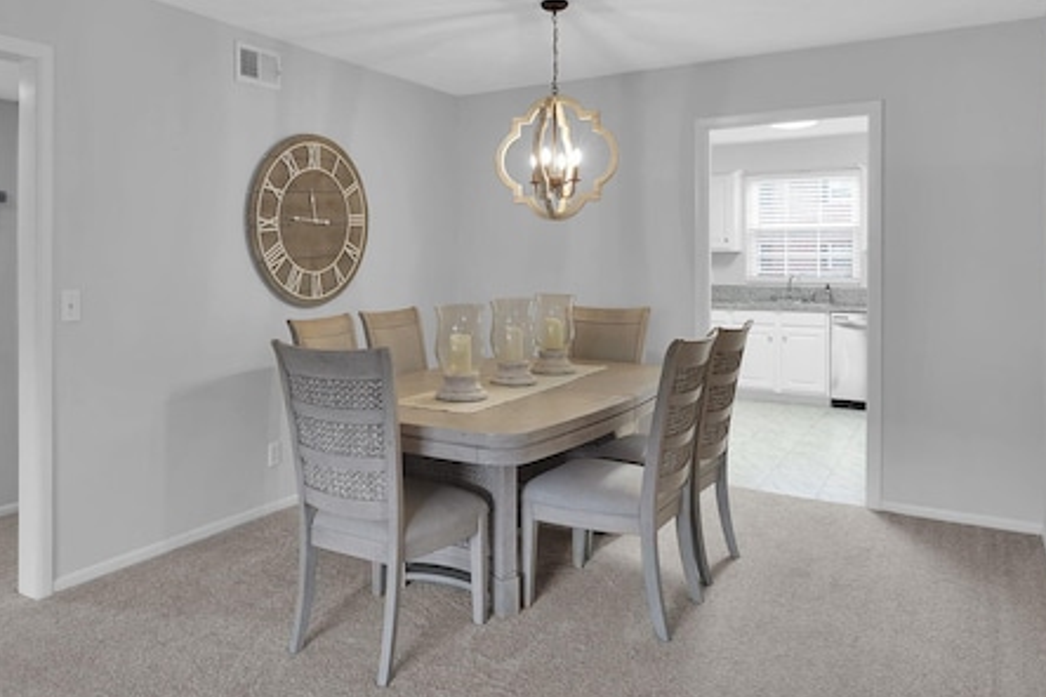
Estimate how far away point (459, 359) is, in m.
3.174
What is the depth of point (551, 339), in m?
3.875
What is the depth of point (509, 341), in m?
3.510
